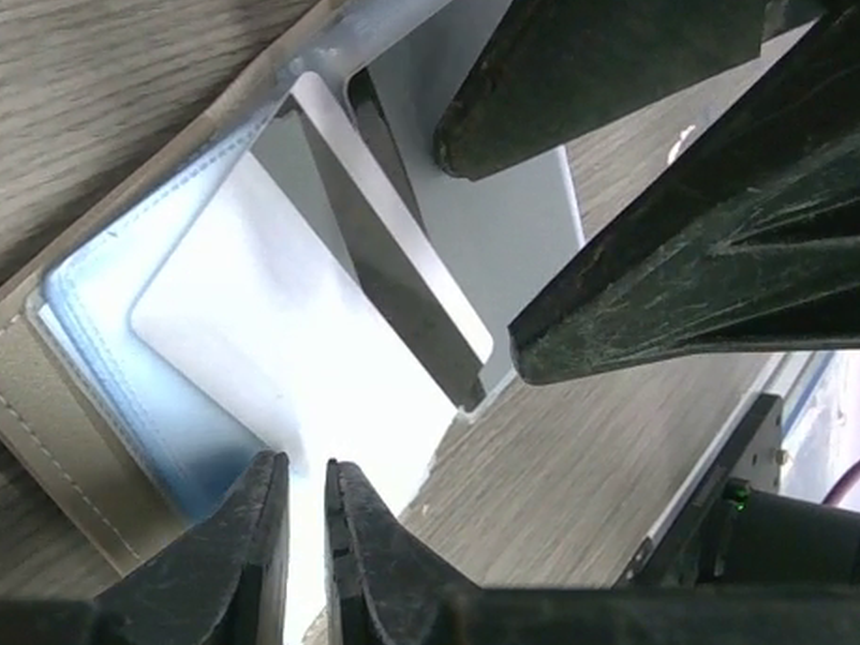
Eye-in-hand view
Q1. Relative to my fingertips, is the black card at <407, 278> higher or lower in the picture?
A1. higher

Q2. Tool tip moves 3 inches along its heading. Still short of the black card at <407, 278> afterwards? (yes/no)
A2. no

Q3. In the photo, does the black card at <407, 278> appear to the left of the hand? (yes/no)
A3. no

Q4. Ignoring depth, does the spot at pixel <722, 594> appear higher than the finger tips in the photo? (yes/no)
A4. no

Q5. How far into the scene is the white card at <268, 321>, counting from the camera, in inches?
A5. about 5.6 inches

